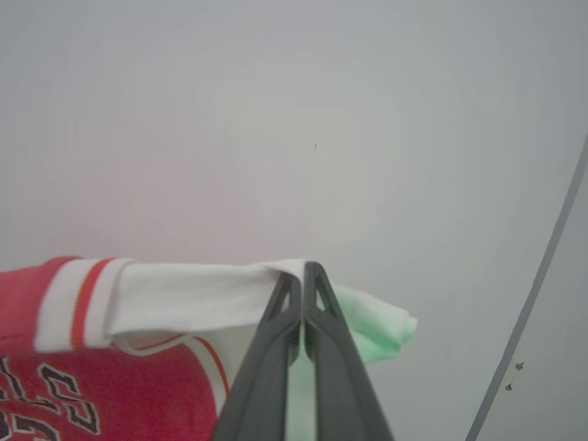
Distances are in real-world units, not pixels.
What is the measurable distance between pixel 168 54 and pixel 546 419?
0.612 meters

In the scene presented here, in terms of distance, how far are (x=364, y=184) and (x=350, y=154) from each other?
31mm

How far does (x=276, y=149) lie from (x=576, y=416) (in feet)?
1.706

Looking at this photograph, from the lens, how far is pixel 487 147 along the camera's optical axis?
0.275m

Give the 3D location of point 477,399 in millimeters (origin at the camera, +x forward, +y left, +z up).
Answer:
(349, -217, -212)

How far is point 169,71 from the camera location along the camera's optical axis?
0.256 m

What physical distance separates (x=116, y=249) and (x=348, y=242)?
9.02 inches

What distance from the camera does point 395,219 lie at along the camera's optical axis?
28.6 centimetres

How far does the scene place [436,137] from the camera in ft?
0.876

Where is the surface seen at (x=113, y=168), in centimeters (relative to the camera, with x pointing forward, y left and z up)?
(27.8, 16.8, 4.8)

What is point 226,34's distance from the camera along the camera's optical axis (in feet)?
0.815

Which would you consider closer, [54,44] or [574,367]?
[54,44]

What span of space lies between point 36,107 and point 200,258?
0.657 feet

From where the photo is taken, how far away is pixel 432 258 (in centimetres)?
29.6

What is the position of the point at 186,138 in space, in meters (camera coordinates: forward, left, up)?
(0.271, 0.097, 0.073)

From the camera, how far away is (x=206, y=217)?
289 millimetres

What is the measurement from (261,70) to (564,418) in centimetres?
56.4

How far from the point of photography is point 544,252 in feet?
0.974

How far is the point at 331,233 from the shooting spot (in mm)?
291
